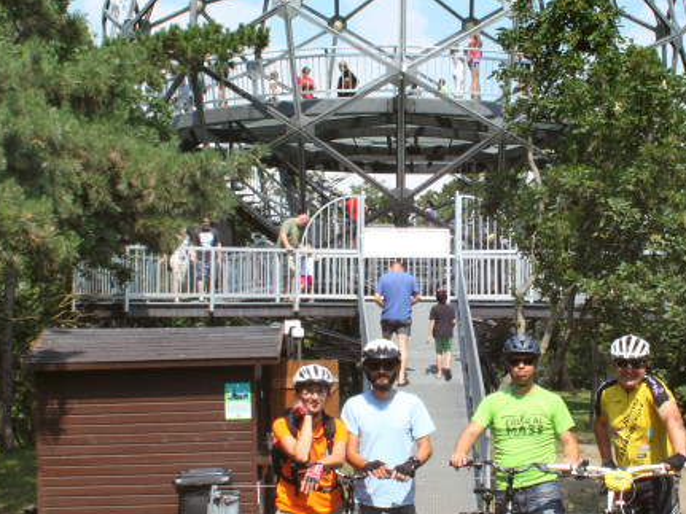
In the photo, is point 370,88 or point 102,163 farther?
point 370,88

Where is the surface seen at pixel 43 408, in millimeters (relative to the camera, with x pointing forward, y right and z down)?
(11613, -2725, 1382)

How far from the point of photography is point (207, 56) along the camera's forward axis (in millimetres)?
18700

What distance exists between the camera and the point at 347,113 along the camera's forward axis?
88.3 ft

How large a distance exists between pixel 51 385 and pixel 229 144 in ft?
60.2

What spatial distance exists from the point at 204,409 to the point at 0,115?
3.75m

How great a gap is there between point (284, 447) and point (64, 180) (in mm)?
7209

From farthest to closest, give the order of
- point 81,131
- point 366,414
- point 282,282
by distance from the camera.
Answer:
point 282,282 > point 81,131 > point 366,414

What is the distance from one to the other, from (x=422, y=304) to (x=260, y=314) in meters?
3.46

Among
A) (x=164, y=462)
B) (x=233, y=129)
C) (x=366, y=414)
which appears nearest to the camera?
(x=366, y=414)

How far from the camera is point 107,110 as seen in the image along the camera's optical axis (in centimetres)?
1572

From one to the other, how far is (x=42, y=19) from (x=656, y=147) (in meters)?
7.45

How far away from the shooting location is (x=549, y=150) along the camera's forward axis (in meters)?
17.9

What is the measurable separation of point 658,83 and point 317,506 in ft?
33.0

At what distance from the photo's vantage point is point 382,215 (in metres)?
28.8

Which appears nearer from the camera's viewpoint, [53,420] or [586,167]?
[53,420]

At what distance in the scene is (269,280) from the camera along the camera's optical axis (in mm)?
22800

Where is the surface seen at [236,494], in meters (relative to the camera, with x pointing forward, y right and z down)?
(9.89, -0.83, 1.87)

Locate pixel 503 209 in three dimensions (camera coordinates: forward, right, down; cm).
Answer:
(1767, 232, -69)

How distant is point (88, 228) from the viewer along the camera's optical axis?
14403 millimetres

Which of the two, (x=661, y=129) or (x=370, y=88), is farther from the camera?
(x=370, y=88)

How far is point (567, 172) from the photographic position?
610 inches

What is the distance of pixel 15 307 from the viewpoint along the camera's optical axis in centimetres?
2510
